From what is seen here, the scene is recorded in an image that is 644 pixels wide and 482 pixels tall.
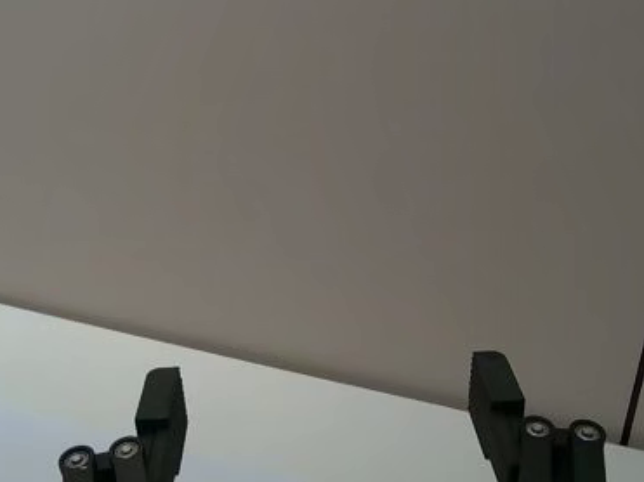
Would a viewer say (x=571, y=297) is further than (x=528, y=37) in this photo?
Yes

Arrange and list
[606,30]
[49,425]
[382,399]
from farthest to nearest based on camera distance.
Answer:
[382,399] > [49,425] > [606,30]

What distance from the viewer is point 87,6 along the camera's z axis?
18.37 inches

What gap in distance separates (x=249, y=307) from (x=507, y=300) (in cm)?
18.3

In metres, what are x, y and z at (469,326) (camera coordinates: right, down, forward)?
(0.100, 0.058, 0.466)

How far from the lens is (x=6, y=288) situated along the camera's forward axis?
0.554 metres

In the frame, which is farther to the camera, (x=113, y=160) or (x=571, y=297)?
(x=113, y=160)

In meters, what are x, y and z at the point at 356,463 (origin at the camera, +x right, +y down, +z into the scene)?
(0.020, 0.132, 0.411)

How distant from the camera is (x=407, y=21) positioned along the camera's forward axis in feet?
1.366

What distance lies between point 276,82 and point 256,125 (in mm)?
33

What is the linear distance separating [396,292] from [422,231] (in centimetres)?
4.8

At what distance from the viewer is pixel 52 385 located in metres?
0.462

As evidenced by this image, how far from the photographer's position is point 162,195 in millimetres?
495

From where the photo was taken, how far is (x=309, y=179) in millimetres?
463

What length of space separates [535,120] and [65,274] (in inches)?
14.46

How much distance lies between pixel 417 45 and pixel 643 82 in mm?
134

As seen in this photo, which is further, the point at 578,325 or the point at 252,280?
the point at 252,280

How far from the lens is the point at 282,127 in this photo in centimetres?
45.6

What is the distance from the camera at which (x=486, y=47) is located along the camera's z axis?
410 mm

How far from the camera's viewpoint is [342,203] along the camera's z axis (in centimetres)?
46.2

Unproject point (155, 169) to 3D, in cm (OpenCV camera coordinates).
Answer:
(-12.0, -5.2, 49.0)

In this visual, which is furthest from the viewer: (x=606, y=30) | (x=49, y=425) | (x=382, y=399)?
(x=382, y=399)

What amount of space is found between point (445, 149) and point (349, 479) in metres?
0.209
